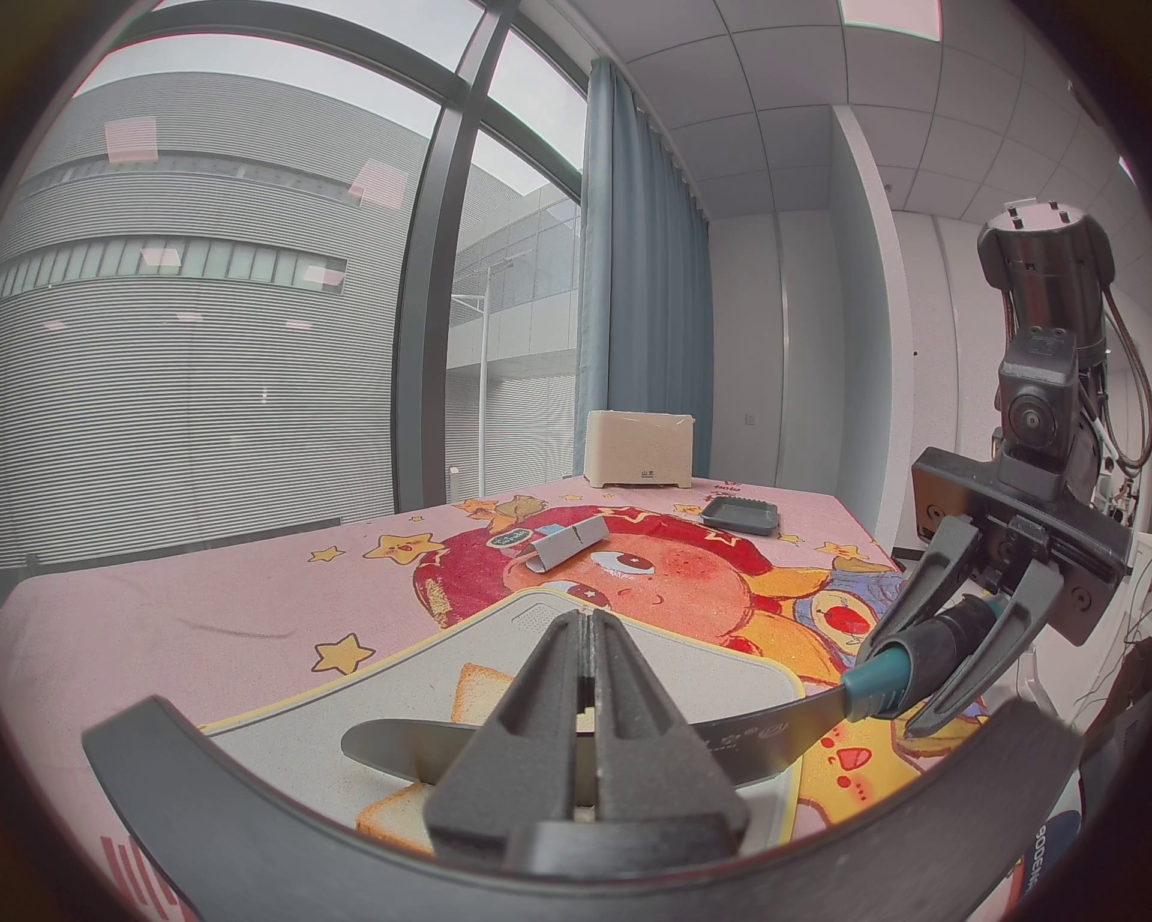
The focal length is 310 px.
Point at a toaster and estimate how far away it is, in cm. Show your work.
Position in the image: (630, 449)
Endpoints: (585, 448), (692, 451)
Size in the image = √((692 - 585)² + (451 - 448)²) = 107 px
Actual size ≈ 23.8 cm
Depth = focal length · actual size / size in the image = 310 · 23.8 / 107 = 69.0 cm
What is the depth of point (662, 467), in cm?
66.4
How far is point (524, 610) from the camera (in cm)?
21.1
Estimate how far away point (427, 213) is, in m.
0.681
